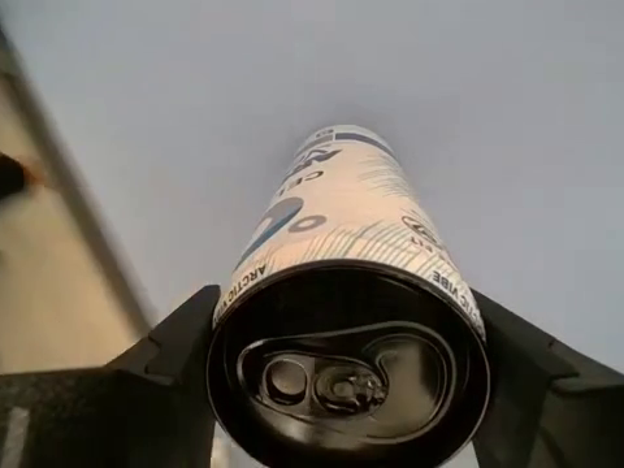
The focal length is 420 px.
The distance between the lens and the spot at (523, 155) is 21.3 cm.
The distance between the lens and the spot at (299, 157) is 18.3 cm.
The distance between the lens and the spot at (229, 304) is 7.7 cm.
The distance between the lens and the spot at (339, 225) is 8.5 cm.
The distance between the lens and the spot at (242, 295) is 7.6 cm.
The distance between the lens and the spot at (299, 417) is 8.1 cm.
